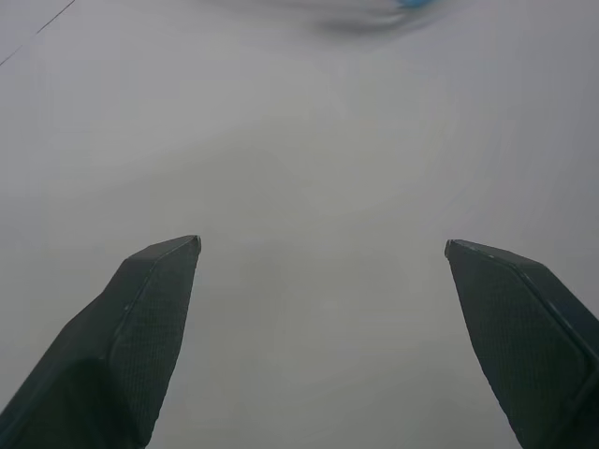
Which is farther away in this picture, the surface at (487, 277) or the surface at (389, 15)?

surface at (389, 15)

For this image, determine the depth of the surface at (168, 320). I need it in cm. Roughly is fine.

8

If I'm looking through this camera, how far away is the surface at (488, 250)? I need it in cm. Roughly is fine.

8

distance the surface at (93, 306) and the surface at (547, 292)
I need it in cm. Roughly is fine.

8

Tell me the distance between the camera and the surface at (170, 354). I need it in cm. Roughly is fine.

8

